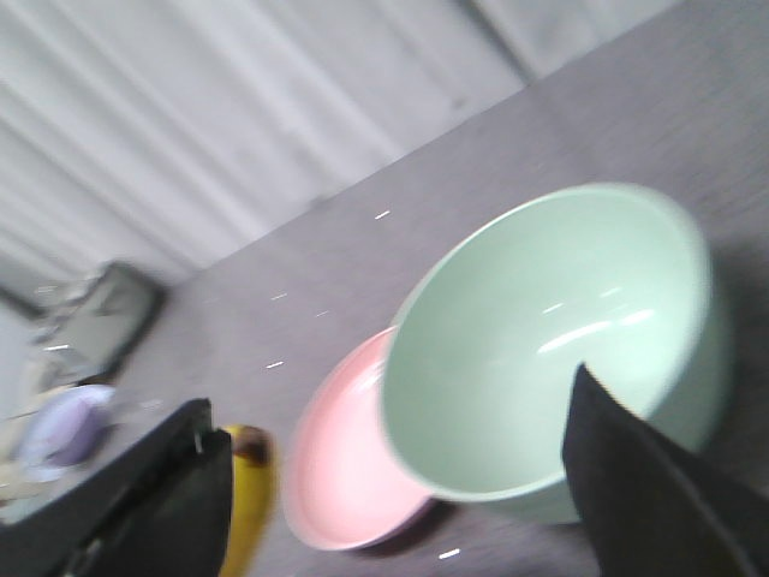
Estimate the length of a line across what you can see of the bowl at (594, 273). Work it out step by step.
Physical size ≈ 18.2 cm
Edges: (395, 451), (712, 265)
Size in pixels = √((712 − 395)² + (451 − 265)²) = 368 px
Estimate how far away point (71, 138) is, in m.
1.063
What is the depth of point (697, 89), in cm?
50.4
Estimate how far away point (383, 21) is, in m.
0.742
